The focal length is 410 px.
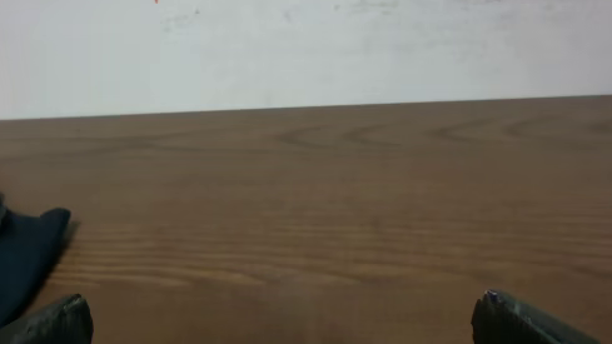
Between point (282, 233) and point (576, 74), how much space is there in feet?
1.674

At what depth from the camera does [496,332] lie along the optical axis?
8.8 cm

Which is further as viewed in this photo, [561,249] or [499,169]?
[499,169]

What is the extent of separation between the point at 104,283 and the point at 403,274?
0.245 metres

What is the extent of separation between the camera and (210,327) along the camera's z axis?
0.290 m

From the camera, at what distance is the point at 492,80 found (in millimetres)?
607

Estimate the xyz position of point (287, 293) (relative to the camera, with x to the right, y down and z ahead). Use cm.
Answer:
(-1.5, 9.4, 31.4)

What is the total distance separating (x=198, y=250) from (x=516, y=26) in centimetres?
51.3

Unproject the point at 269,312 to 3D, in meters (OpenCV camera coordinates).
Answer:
(-0.027, 0.104, 0.300)

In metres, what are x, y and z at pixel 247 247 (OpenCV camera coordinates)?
(-0.053, 0.067, 0.360)

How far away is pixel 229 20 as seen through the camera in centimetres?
55.9

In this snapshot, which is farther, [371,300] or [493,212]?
[493,212]

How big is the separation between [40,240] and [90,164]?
0.595 ft

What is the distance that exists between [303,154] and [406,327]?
0.258 meters

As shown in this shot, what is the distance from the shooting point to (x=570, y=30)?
57.0cm

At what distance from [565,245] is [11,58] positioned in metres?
0.738

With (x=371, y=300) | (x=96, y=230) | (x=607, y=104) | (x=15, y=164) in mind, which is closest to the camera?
(x=371, y=300)

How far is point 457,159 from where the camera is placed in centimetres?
47.7

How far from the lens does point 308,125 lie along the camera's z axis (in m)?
0.568

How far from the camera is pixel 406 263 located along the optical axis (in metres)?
0.339

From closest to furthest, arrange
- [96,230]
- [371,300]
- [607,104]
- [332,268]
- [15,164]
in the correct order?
1. [371,300]
2. [332,268]
3. [96,230]
4. [15,164]
5. [607,104]

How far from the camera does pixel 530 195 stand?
16.22 inches
